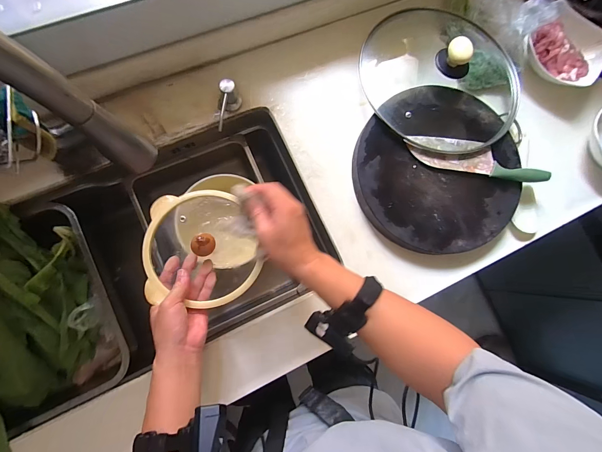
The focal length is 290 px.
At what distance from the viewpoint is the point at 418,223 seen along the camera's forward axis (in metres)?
0.534

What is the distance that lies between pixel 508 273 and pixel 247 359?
1167 millimetres

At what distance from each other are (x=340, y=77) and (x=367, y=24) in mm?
147

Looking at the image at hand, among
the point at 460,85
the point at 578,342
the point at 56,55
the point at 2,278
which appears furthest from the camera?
the point at 578,342

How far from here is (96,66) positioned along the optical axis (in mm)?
484

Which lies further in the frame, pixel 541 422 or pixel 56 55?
pixel 56 55

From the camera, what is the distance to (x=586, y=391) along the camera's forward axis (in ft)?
3.413

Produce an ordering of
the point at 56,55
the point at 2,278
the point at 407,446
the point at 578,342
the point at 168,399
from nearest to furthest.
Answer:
the point at 407,446 → the point at 168,399 → the point at 56,55 → the point at 2,278 → the point at 578,342

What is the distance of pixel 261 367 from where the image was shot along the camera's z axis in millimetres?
503

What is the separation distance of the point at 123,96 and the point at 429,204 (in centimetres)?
59.4

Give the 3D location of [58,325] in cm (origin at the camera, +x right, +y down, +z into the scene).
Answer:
(-43.8, 18.0, 53.3)

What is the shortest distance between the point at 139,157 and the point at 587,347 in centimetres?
140.0

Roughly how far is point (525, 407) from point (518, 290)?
1182 millimetres

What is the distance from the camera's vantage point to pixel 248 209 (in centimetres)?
41.4

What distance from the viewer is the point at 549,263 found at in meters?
1.011

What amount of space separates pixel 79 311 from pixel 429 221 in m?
0.659

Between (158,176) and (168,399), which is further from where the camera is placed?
(158,176)

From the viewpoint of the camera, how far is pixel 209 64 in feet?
1.877

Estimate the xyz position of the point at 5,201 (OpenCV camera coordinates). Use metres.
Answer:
(-0.502, -0.042, 0.501)

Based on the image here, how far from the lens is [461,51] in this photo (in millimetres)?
502

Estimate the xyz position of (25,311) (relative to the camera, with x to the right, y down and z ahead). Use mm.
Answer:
(-482, 149, 517)

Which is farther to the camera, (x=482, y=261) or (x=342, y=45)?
(x=342, y=45)

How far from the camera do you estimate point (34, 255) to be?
0.517 meters
